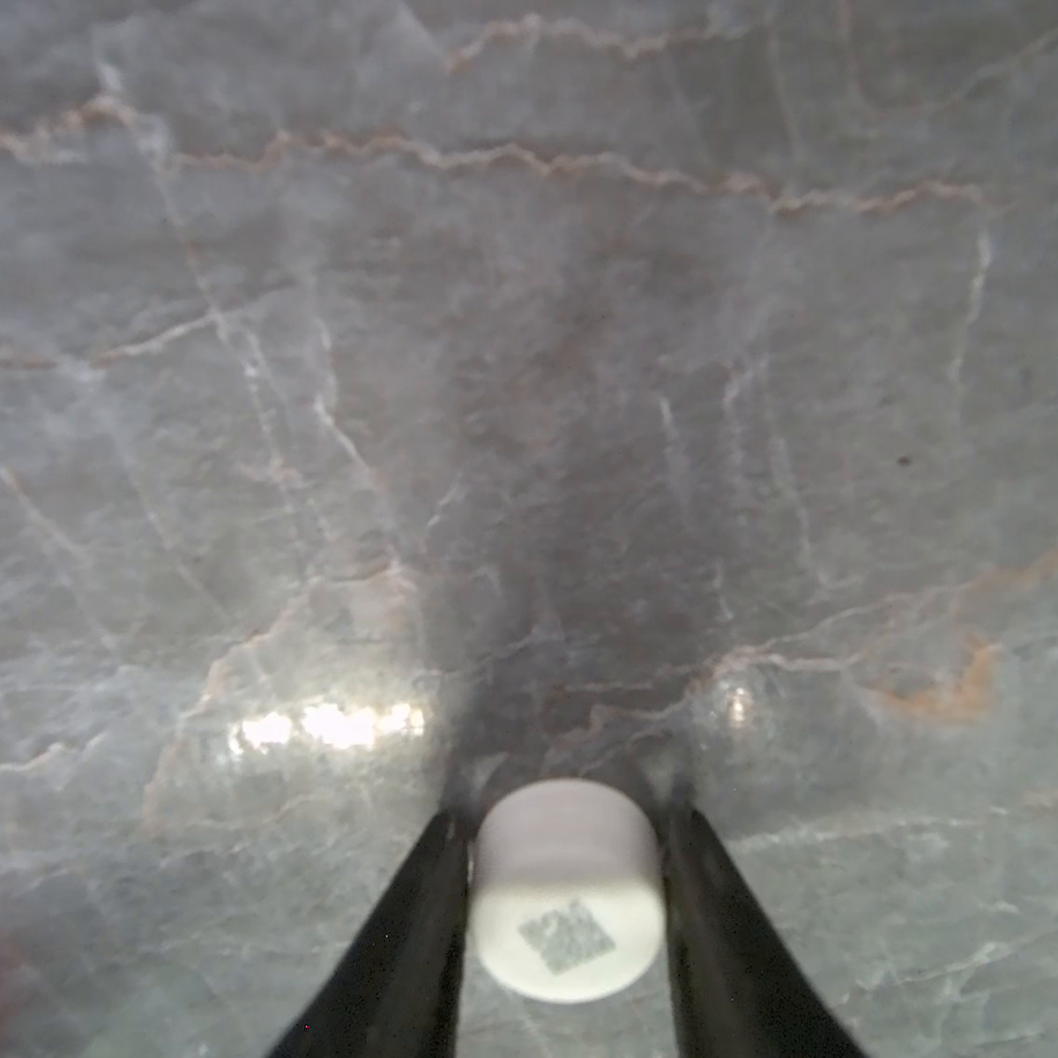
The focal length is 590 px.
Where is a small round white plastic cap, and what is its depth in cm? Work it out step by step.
Position in the image: (565, 894)
Edges: (471, 891), (663, 891)
Size in the image = 663 − 471 = 192 px
Real size ≈ 2.7 cm
Depth = focal length × real size ÷ size in the image = 590 × 2.7 ÷ 192 = 8.3 cm
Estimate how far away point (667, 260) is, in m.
0.066
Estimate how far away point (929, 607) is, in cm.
8.0
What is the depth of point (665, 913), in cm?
8.6
